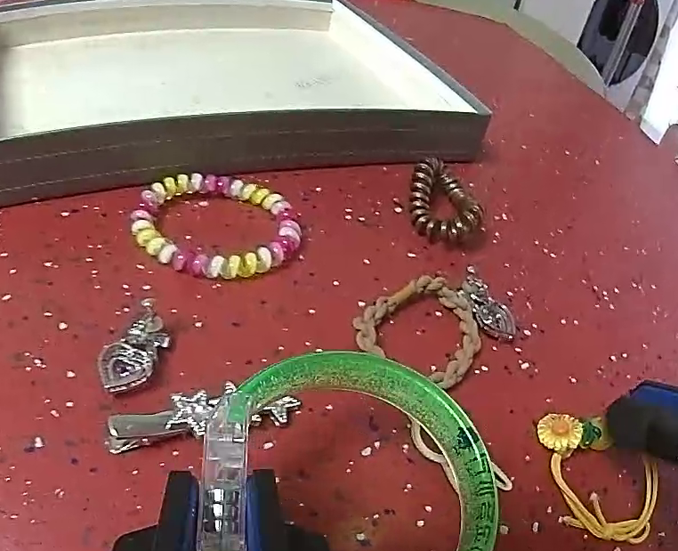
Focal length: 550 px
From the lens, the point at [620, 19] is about 1972 millimeters away.
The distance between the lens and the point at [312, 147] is 276 millimeters.
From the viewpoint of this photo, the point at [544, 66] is 583 millimeters away.
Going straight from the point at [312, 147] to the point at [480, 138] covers 116 millimeters.
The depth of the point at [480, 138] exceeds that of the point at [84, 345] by 152 millimeters.
